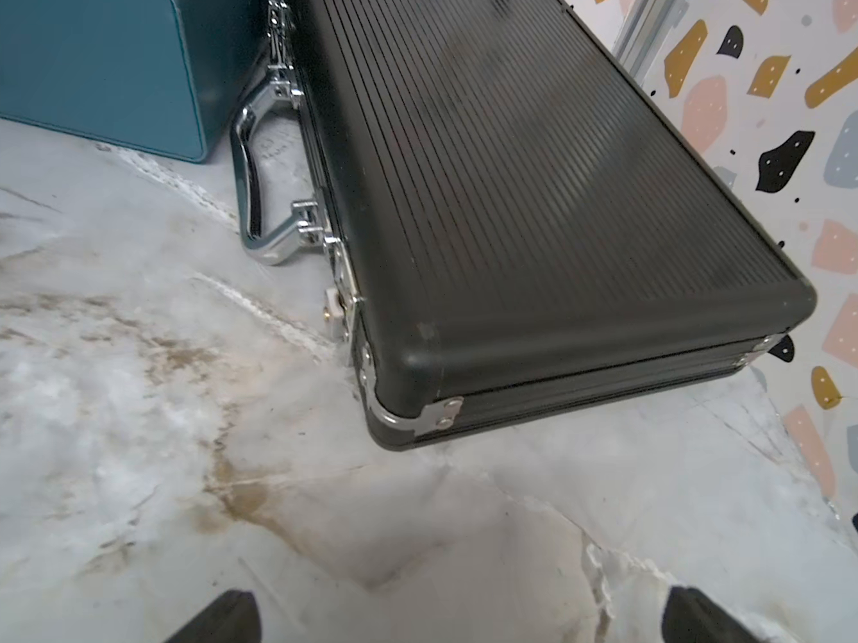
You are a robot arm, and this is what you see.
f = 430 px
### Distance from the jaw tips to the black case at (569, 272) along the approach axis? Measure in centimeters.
9.0

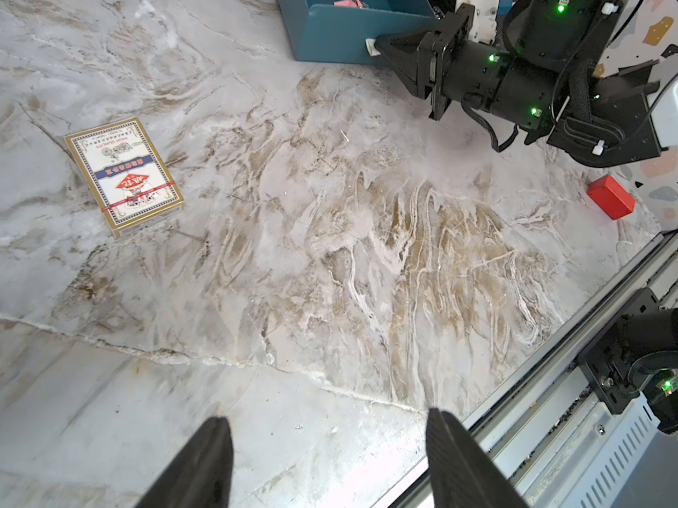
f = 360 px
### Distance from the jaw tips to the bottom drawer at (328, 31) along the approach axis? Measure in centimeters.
39.3

